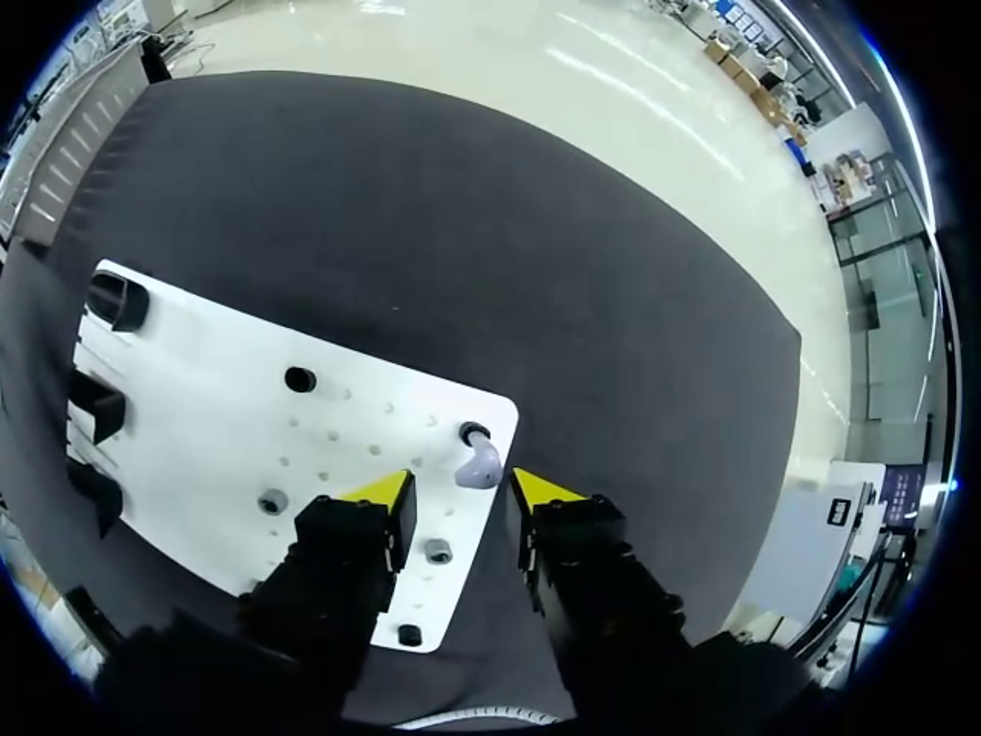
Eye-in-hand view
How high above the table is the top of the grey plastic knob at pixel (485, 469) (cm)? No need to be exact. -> 4
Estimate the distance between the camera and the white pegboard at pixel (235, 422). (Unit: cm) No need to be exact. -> 12
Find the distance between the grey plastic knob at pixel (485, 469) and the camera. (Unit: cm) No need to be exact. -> 11
